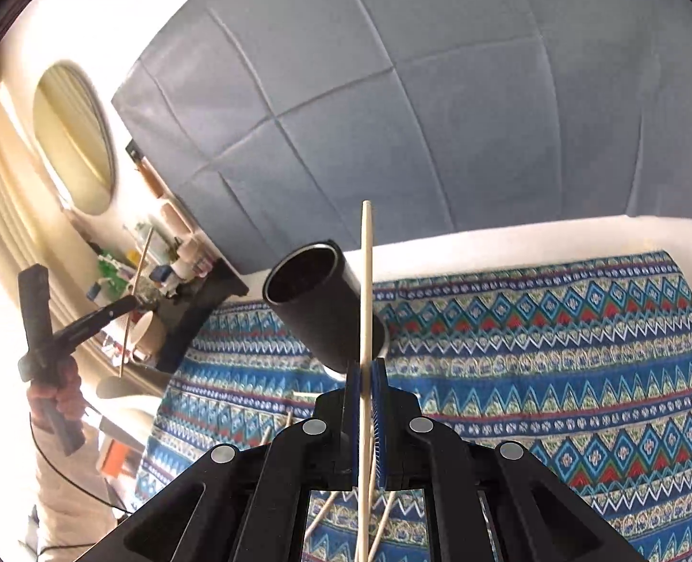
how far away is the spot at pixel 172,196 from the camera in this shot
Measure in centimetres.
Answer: That's 63.7 centimetres.
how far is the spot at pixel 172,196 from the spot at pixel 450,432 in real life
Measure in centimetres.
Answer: Roughly 78.3 centimetres.
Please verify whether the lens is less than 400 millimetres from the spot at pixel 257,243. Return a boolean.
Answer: false
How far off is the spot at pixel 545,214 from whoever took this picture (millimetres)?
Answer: Somewhere near 410 millimetres.
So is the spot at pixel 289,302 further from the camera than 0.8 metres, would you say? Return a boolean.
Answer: false
